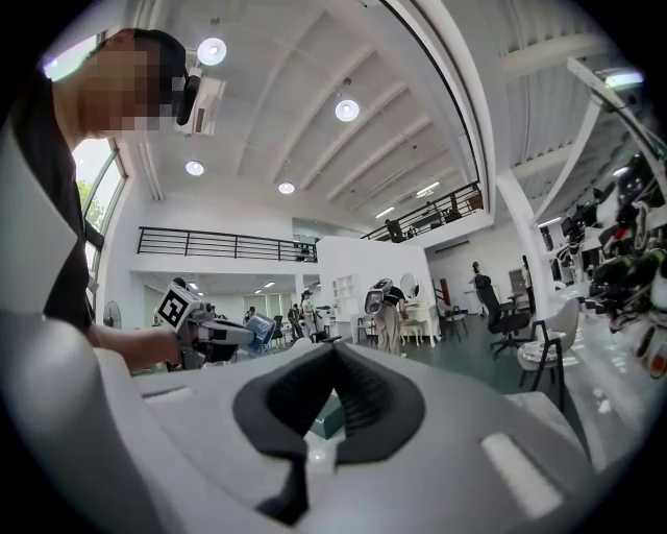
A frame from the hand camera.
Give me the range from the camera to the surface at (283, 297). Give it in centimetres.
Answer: 861.4
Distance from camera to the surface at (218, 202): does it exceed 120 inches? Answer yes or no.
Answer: yes
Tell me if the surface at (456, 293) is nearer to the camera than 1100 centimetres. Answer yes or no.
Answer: yes
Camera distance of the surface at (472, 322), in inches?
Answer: 131.5
